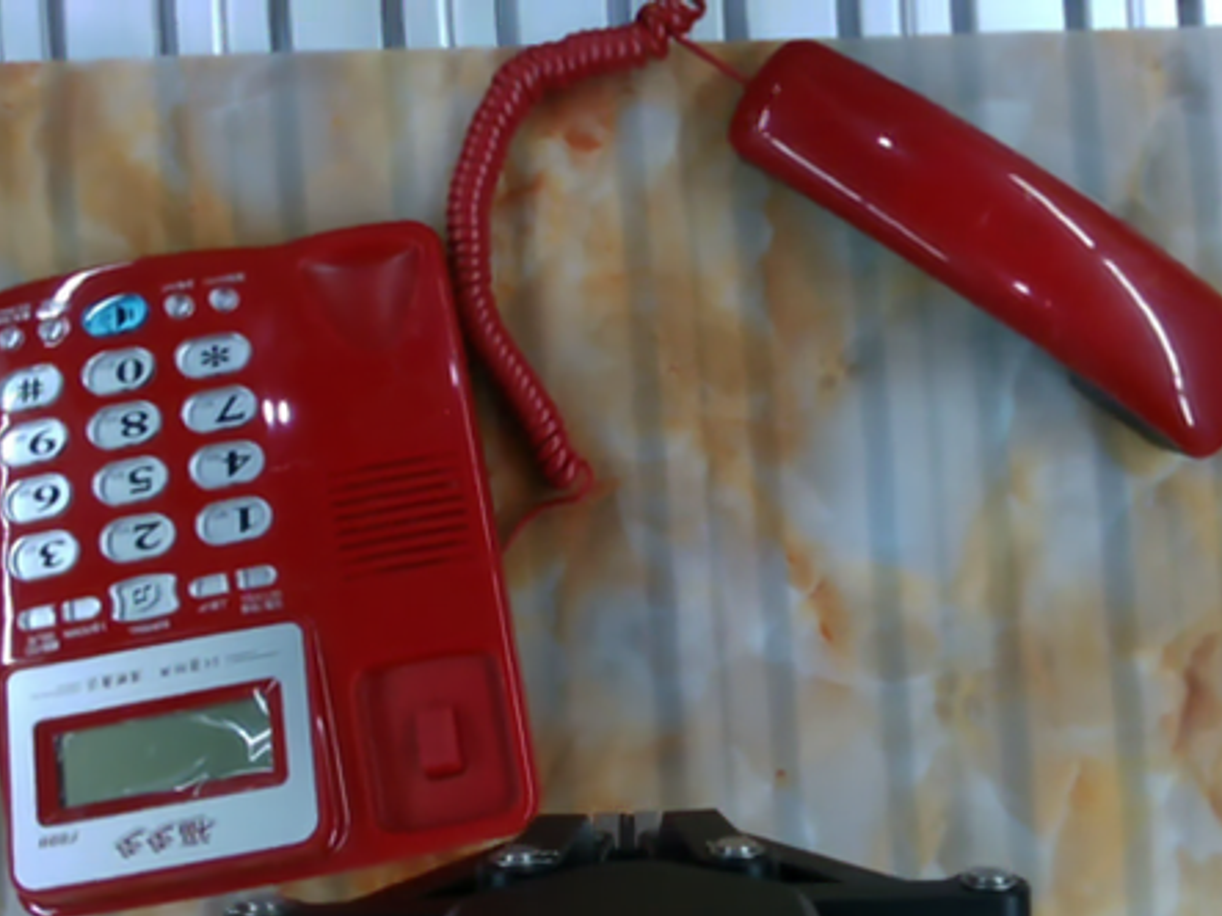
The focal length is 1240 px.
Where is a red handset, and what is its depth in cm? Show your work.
Position in the image: (966, 208)
Edges: (965, 296), (1047, 175)
Size in pixels = √((1047 − 965)² + (296 − 175)²) = 146 px
Physical size ≈ 4.5 cm
Distance = focal length × physical size ÷ size in pixels = 1240 × 4.5 ÷ 146 = 38.2 cm
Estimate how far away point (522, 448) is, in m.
0.436
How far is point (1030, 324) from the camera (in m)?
0.403
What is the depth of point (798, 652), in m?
0.440
